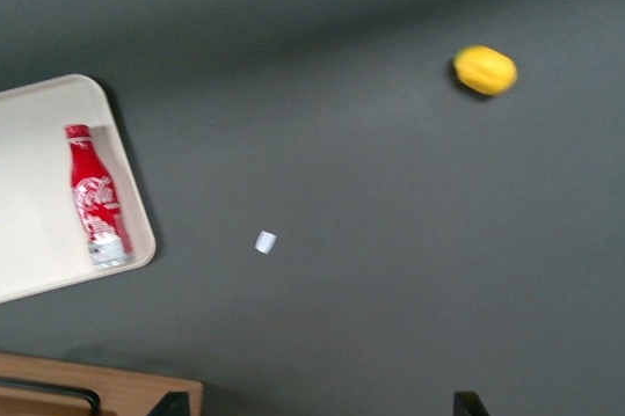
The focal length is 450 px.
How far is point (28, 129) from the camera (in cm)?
59.4
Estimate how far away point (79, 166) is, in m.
0.57
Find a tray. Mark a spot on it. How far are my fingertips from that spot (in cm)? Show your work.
Where the fingertips would meet: at (316, 401), depth ≈ 15.5 cm
Tray: at (27, 201), depth ≈ 60.8 cm
Forward = object depth - fingertip depth = 60.8 - 15.5 = 45.3 cm
Right of the fingertips ≈ -42.7 cm
Down from the fingertips ≈ -11.7 cm
Distance = sqrt(forward^2 + right^2 + down^2) = sqrt(45.3^2 + (-42.7)^2 + (-11.7)^2) = 63.3 cm
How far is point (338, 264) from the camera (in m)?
0.64
